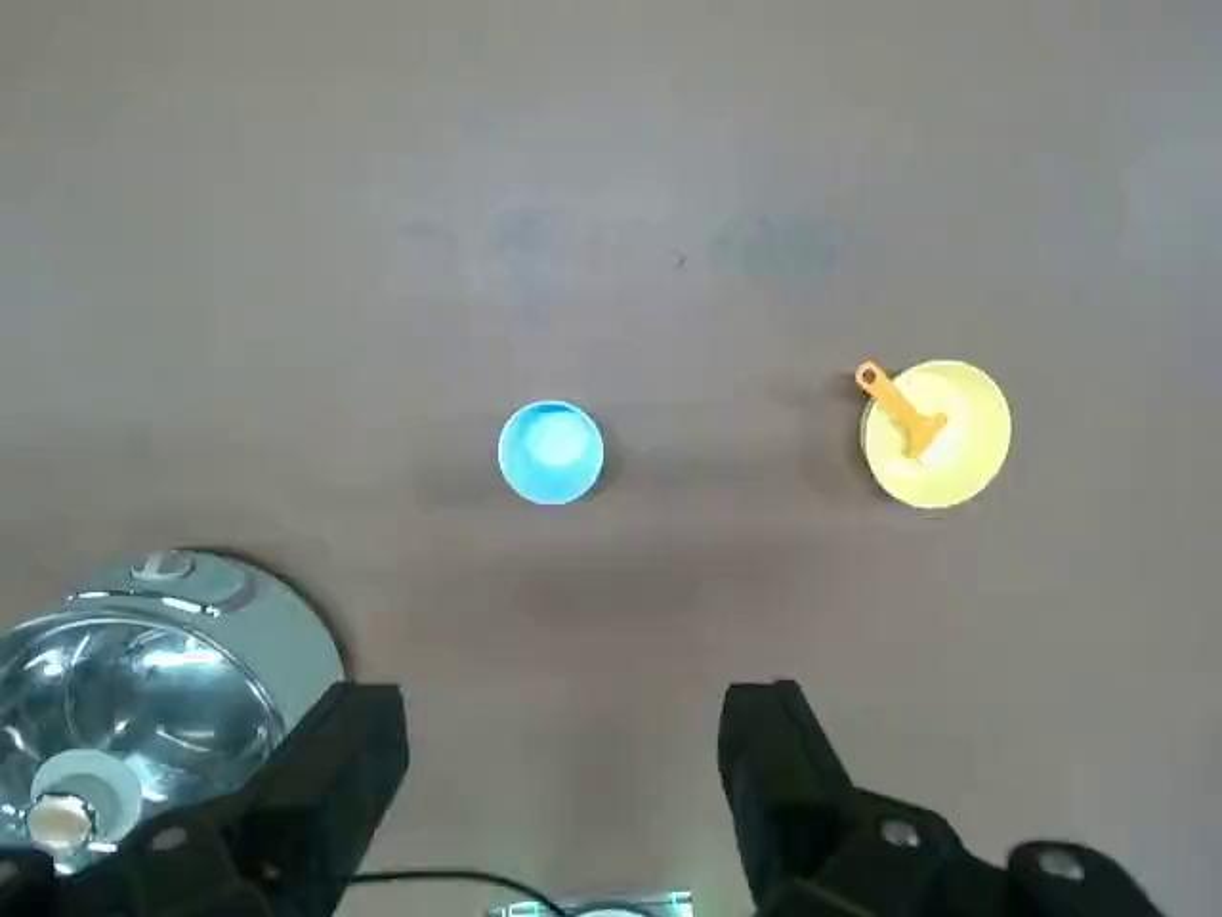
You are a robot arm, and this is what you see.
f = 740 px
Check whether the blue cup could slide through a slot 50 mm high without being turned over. No
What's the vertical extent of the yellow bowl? I'd say 41 mm.
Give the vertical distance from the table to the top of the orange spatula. It reaches 48 mm.
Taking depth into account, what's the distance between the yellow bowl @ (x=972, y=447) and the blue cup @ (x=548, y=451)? About 352 mm apart.
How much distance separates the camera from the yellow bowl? 612 mm.
